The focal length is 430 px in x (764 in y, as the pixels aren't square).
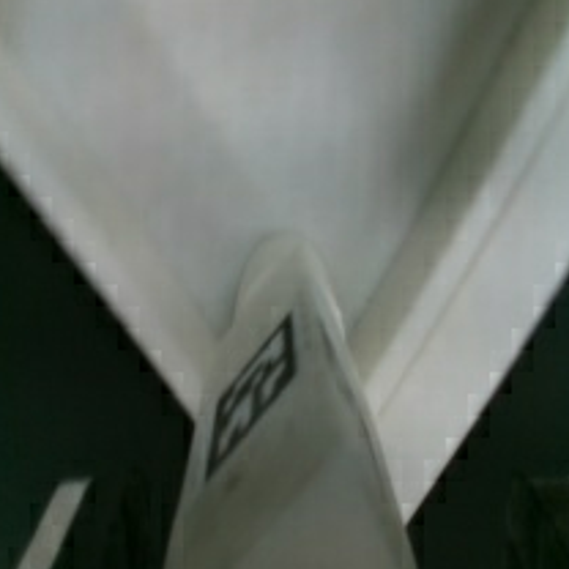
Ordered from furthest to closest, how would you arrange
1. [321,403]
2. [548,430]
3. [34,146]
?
[548,430], [34,146], [321,403]

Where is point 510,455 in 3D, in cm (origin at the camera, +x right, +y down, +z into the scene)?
(8.5, 3.6, 16.1)

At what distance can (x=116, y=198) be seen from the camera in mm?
139

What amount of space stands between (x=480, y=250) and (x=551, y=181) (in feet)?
0.07

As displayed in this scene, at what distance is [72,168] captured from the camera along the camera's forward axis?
0.403ft

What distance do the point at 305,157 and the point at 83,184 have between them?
0.07 meters

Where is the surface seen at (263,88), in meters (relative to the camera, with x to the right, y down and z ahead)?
(-0.007, -0.035, 0.138)

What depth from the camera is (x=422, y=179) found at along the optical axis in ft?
0.47

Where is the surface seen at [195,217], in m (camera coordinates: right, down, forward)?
(-0.029, -0.013, 0.144)

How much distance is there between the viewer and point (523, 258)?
121 millimetres

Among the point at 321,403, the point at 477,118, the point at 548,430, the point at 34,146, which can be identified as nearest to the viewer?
the point at 321,403

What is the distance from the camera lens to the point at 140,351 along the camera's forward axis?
150 millimetres

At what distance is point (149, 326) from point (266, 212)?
0.04m

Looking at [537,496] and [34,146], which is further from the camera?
[34,146]

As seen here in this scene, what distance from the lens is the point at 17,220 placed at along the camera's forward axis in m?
0.14

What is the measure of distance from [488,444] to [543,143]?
70 mm

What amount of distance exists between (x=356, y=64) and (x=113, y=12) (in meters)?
0.08

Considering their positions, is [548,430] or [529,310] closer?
[529,310]

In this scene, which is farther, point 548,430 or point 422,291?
point 548,430

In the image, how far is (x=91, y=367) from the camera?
5.93 inches

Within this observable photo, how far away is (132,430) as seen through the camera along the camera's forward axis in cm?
15.5

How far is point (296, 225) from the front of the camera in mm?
146

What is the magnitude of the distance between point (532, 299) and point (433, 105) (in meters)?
0.04
